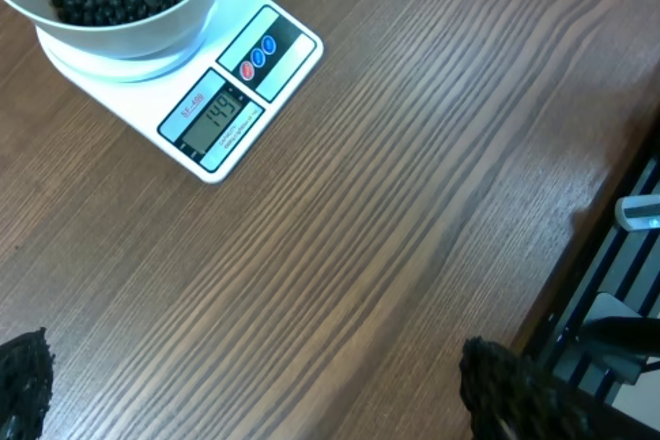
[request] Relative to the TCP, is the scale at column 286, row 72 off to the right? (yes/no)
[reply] Yes.
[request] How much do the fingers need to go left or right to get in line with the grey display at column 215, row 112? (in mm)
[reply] Left by 39mm.
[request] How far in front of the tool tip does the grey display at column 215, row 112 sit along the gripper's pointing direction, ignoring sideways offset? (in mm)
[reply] About 263mm.
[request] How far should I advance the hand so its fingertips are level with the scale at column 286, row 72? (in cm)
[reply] About 28.9cm.
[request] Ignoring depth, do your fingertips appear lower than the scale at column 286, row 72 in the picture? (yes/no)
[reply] Yes.
